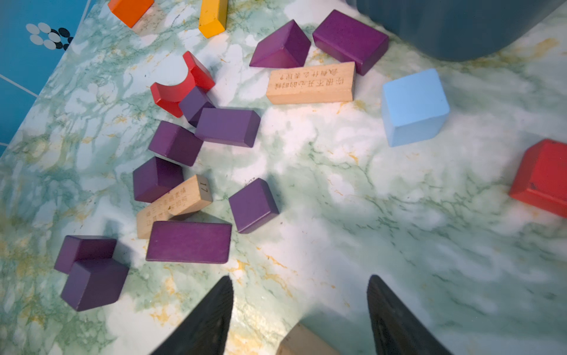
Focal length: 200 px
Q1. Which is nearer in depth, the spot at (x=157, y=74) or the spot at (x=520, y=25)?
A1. The spot at (x=520, y=25)

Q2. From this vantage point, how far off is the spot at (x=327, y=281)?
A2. Roughly 13 centimeters

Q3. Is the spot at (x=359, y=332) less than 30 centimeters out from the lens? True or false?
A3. True

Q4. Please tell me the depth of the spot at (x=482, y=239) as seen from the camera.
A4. Roughly 11 centimeters

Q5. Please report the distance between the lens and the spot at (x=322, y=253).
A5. Roughly 14 centimeters

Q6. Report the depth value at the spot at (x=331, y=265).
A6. Roughly 14 centimeters

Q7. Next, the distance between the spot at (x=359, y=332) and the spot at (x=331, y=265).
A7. Roughly 4 centimeters

